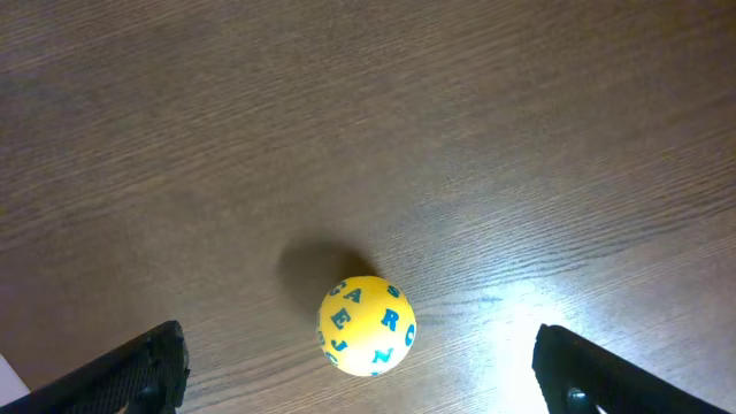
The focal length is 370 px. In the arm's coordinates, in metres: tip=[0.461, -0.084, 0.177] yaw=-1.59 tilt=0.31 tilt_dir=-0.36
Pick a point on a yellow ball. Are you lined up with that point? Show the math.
Yellow ball: at (366, 322)
Where the gripper would land: (338, 219)
Offset right in the picture ≈ 0.014 m
Offset up in the picture ≈ -0.054 m
Picture right, in the arm's axes = (cos(yaw), sin(yaw)) = (cos(-1.59), sin(-1.59)) = (-0.019, -1.000)
Picture up, in the arm's axes = (-sin(yaw), cos(yaw)) = (1.000, -0.019)
Move = offset right × picture right + offset up × picture up = 0.014 × (-0.019, -1.000) + (-0.054) × (1.000, -0.019) = (-0.054, -0.013) m
Goal = tip + move = (0.461, -0.084) + (-0.054, -0.013) = (0.407, -0.097) m
Distance to move = √((-0.054)² + (-0.013)²) = 0.056 m
Lined up (within 0.02 m)? 0.056 ≥ 0.02, so no
